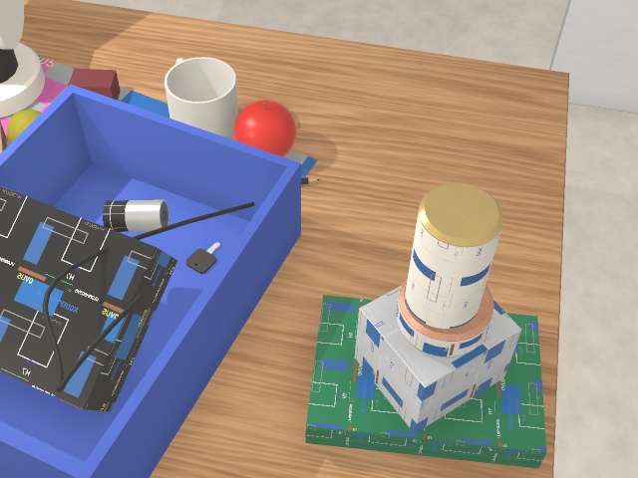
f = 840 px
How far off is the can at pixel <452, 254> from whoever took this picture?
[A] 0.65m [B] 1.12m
[A] 0.65m
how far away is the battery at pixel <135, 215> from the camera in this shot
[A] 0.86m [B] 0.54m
[A] 0.86m
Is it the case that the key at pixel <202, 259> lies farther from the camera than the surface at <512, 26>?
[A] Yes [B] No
[B] No
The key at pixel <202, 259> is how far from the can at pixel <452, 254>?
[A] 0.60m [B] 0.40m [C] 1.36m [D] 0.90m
[B] 0.40m
